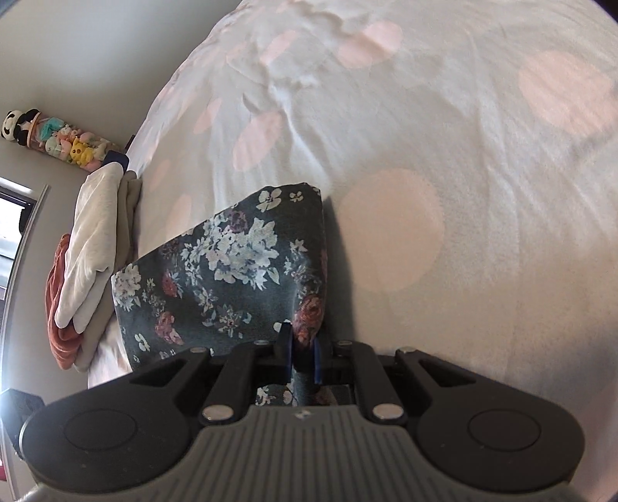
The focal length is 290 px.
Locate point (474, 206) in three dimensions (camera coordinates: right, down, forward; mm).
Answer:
(94, -30, 141)

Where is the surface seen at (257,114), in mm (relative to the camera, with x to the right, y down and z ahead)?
(-59, -176, 315)

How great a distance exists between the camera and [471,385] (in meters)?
0.061

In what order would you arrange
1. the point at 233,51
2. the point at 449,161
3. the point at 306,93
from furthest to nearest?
the point at 233,51 → the point at 306,93 → the point at 449,161

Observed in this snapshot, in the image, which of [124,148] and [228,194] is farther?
[124,148]

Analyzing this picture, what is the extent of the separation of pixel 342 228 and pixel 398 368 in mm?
127

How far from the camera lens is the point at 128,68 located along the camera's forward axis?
1088mm

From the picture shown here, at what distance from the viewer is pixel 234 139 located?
0.331m

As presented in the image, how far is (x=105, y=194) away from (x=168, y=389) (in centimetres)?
52.2

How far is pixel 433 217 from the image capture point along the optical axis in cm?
15.7

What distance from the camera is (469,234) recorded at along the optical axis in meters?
0.141

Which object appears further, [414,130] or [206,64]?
[206,64]

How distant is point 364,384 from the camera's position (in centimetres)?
6.9

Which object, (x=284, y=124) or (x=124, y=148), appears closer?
(x=284, y=124)

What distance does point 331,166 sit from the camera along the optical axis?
219mm

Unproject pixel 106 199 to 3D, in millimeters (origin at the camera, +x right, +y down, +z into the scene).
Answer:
(-363, -111, 429)

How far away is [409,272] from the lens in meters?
0.157

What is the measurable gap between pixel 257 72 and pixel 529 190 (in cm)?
38.8

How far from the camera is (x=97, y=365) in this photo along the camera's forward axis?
20.27 inches

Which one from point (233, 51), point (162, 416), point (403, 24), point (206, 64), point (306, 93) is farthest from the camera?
point (206, 64)

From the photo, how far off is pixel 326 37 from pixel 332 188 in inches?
8.99

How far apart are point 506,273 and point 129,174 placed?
66.8 centimetres

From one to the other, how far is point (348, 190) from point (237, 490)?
0.631 feet
